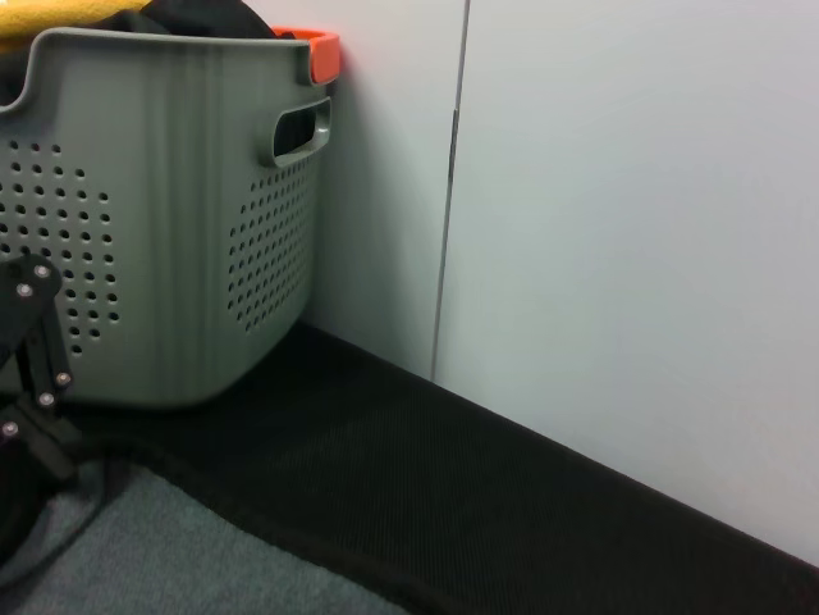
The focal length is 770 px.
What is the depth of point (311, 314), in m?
0.607
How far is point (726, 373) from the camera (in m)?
0.391
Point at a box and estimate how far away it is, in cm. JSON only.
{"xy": [166, 218], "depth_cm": 36.6}
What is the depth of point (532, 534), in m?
0.356
